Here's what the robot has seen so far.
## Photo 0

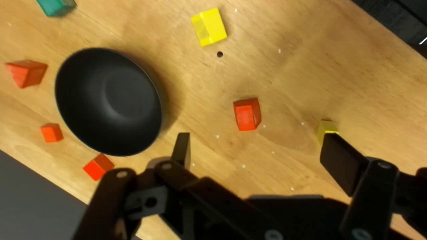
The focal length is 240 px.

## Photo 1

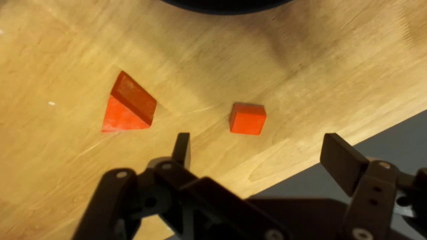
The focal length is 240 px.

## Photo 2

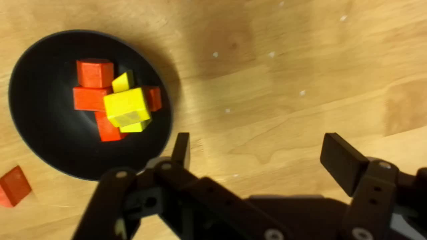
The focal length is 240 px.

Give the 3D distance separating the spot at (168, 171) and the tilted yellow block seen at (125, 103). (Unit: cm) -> 18.8 cm
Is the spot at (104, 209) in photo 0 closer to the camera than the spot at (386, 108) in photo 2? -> Yes
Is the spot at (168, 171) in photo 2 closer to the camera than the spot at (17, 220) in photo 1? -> Yes
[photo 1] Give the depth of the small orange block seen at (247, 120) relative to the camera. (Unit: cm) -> 25.2 cm
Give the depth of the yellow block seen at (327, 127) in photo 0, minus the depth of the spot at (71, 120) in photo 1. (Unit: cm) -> 8.5 cm
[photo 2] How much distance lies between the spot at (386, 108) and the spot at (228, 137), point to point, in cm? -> 23.0 cm
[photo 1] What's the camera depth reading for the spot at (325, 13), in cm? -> 20.3 cm
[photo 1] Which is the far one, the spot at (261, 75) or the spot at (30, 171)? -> The spot at (30, 171)
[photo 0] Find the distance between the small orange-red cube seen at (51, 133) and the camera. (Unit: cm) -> 46.4 cm
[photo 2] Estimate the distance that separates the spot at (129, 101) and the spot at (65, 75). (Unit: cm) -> 9.6 cm
